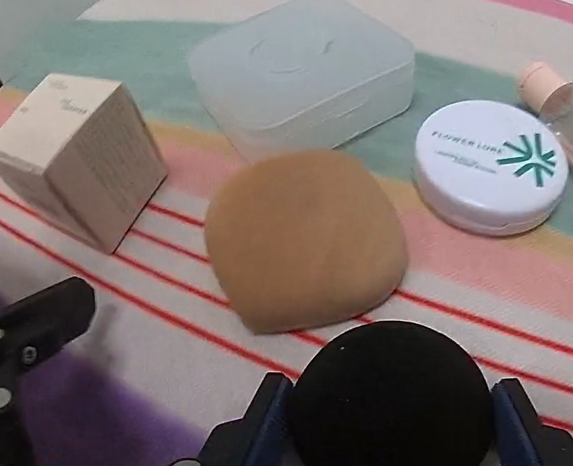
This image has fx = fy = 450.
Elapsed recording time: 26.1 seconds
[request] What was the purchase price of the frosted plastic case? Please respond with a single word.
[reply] Unknown
[request] From where this photo was taken, how far away is the cream carton box at (x=77, y=158)?
[reply] 13.9 cm
[request] What distance separates the frosted plastic case at (x=302, y=71) from pixel (x=352, y=150)?
[reply] 3.8 cm
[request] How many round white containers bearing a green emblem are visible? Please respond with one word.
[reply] One
[request] Hey, which is nearer the camera, the spot at (x=392, y=416) or the tan teardrop-shaped sponge at (x=305, y=238)?
[reply] the spot at (x=392, y=416)
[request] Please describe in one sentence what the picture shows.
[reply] The picture shows a tan rounded object, a frosted plastic case, a cream carton and a round white container with a green emblem on a striped surface, with black gripper parts in the foreground.
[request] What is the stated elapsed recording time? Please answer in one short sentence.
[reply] The elapsed recording time is 26.1 seconds.
[request] If you measured from the camera, would the white round compact at (x=490, y=165) or the frosted plastic case at (x=302, y=71) be closer?
[reply] the white round compact
